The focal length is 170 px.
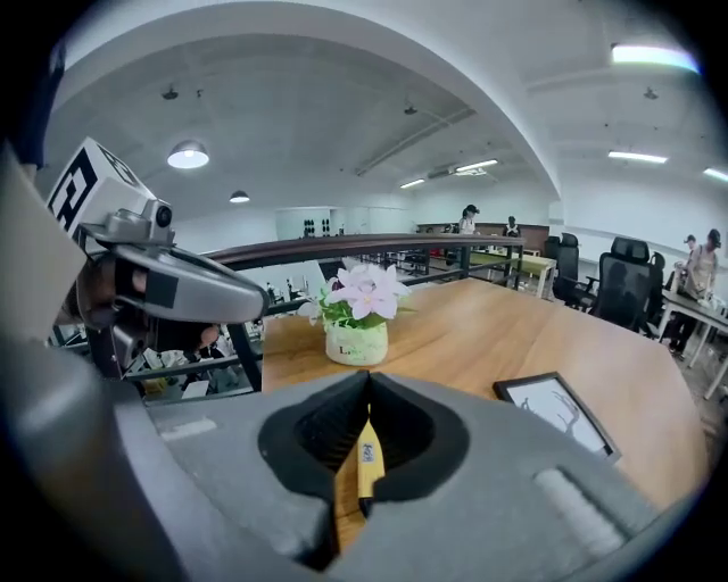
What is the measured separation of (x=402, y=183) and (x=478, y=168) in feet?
9.168

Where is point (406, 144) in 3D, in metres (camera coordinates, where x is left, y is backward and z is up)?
(-0.983, -3.506, 3.554)

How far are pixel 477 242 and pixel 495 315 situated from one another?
77.6 centimetres

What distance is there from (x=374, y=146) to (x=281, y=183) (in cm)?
295.9

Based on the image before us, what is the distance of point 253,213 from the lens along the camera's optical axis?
176.18 inches

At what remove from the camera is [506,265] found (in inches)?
69.87

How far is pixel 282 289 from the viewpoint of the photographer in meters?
4.638

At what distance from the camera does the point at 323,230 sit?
5689 mm

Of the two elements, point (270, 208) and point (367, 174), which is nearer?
point (270, 208)

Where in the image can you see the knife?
[370,456]

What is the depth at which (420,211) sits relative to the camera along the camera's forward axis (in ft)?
19.837

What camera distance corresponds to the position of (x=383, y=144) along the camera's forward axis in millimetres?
3675

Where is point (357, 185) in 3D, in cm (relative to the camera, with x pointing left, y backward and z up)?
(33.0, -549.7, 355.5)

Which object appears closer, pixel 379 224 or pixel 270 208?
pixel 270 208

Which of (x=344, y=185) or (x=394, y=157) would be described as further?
(x=344, y=185)

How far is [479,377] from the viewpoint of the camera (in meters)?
0.261

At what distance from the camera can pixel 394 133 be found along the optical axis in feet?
10.411

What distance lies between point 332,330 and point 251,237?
5911 mm
